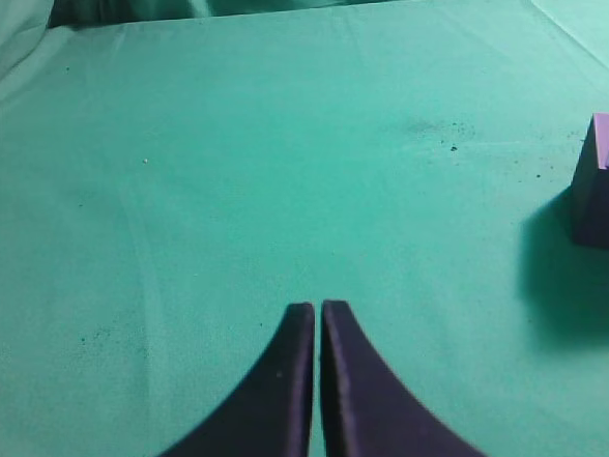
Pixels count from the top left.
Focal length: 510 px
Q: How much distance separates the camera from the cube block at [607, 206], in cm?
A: 29.6 cm
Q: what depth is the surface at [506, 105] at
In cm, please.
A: 44.7 cm
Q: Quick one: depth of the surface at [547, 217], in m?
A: 0.341 m
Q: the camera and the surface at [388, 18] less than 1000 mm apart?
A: yep
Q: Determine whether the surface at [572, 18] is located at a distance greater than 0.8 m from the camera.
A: nope
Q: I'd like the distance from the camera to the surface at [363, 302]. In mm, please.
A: 299 mm
